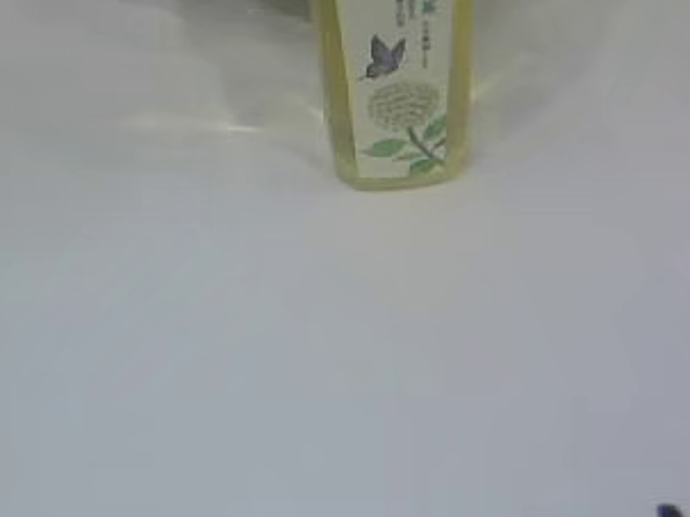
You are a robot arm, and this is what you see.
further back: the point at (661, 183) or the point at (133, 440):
point at (661, 183)
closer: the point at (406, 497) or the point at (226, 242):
point at (406, 497)
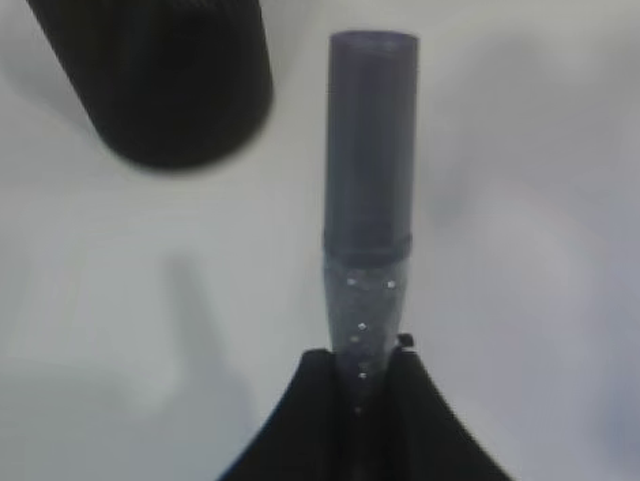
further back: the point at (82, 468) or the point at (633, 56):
point at (633, 56)
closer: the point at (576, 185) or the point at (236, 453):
point at (236, 453)
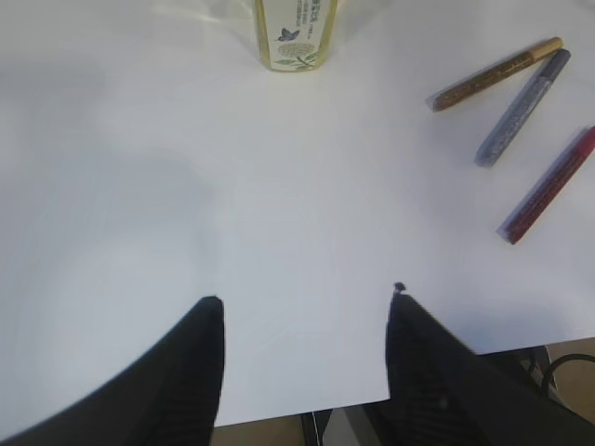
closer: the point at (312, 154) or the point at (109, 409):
point at (109, 409)
